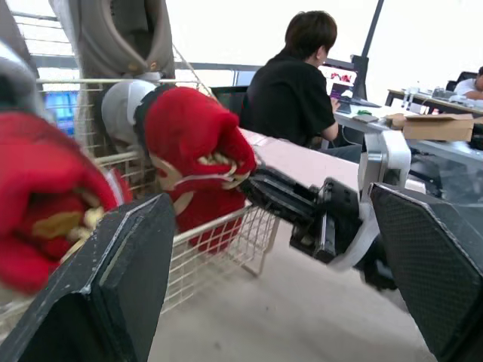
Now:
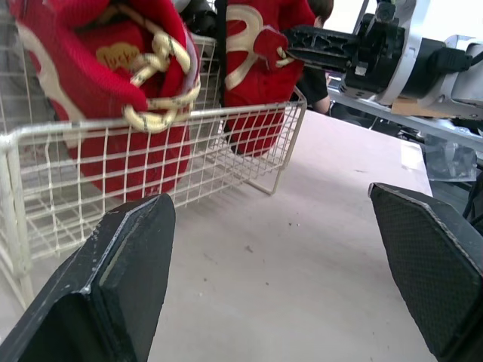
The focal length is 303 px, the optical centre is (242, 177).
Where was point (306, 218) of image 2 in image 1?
[291, 305]
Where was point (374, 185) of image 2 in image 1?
on the gripper
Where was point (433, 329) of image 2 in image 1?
on the gripper
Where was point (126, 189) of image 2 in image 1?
hidden
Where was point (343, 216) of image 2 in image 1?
[331, 299]
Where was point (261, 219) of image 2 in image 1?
[244, 311]
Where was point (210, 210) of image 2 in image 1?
[193, 303]
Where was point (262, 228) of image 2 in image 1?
[243, 324]
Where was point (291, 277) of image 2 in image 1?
out of view
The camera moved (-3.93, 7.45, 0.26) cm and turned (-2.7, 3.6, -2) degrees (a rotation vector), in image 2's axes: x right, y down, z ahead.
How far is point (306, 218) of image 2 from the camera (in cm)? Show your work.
Match in image 1: (291, 305)
Lens distortion: small
With the camera's turn undone = (291, 305) rotated by (2.7, -3.6, 2) degrees = (267, 289)
Parallax in y = 289 - 218 = 71 px
Pixels from centre = 289 - 177 = 112 px
Depth = (focal length * move down - pixels from centre * move ahead) / parallax = (303 * 7.45 - 112 * 0.26) / 71 = (2257.35 - 29.12) / 71 = 2228.23 / 71 = 31.4 cm
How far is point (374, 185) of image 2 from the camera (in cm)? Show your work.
Match in image 1: it moves with the camera, so can't triangulate
Depth: about 9.3 cm
